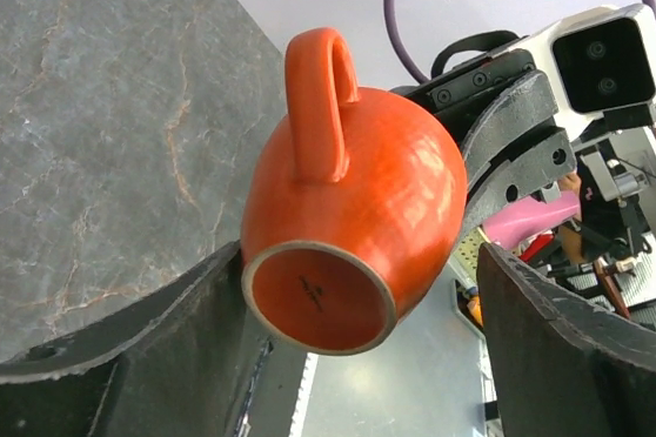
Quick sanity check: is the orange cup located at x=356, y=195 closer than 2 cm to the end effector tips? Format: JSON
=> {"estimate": false}
